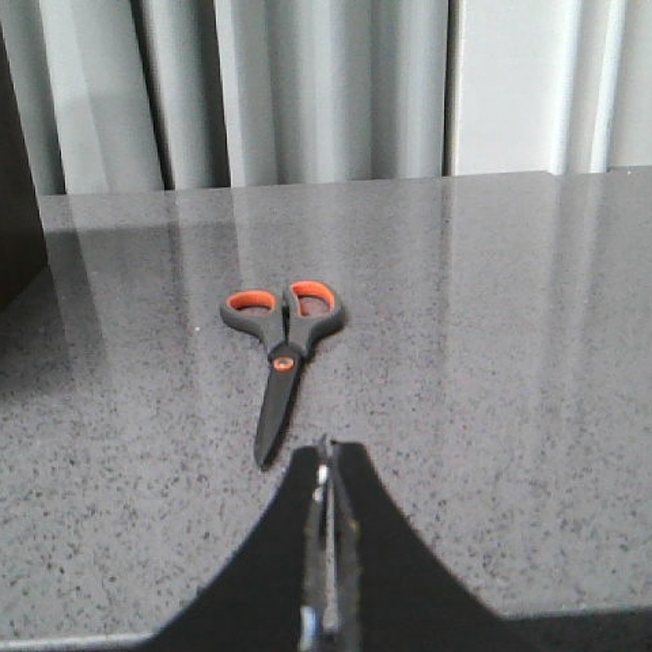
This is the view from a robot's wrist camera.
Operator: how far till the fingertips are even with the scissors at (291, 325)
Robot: Around 0.273 m to go.
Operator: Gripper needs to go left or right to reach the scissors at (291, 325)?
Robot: My answer: left.
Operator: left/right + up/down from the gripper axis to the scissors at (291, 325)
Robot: Move 0.019 m to the left and 0.077 m down.
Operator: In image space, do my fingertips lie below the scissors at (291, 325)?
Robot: Yes.
